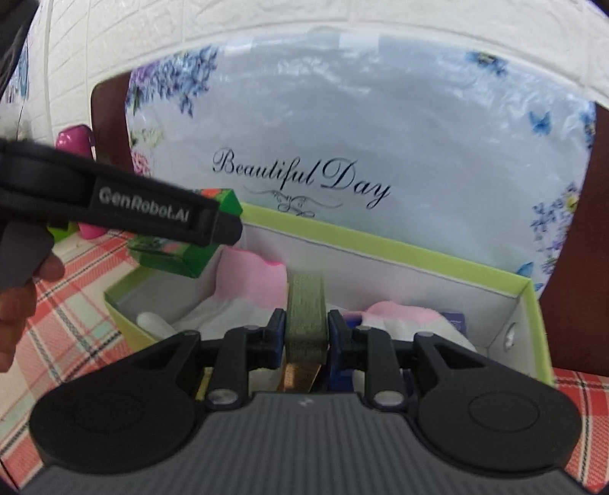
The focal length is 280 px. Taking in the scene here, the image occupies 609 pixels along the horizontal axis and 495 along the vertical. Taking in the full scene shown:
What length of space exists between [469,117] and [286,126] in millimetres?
139

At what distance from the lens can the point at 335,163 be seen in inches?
8.32

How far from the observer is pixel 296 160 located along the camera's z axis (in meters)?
0.223

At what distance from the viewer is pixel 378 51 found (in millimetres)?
157

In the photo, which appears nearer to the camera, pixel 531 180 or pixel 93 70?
pixel 531 180

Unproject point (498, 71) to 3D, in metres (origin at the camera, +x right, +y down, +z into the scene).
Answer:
(0.128, -0.116, 0.127)

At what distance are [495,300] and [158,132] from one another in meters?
0.376

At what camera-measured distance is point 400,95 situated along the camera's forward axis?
0.167 m

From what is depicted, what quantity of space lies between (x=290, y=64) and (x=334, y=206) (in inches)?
4.75

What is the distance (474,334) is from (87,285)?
0.434m

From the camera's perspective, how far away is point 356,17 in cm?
16.7

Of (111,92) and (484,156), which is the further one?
(111,92)

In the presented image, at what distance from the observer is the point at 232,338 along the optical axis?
0.088 metres

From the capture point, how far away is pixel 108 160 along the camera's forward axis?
0.360 meters

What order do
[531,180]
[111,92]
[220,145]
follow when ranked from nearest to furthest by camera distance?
[531,180] → [220,145] → [111,92]

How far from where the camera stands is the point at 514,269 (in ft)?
0.591

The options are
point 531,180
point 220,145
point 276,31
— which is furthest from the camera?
point 220,145

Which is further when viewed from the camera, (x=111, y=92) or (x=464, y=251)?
(x=111, y=92)

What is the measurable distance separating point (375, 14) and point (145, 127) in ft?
0.909

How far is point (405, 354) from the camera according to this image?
0.086m

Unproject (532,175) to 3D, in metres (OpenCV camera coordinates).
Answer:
(0.159, -0.050, 0.146)

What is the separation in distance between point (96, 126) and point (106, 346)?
1.189ft

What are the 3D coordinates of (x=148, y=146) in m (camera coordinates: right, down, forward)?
(-0.191, -0.122, 0.292)
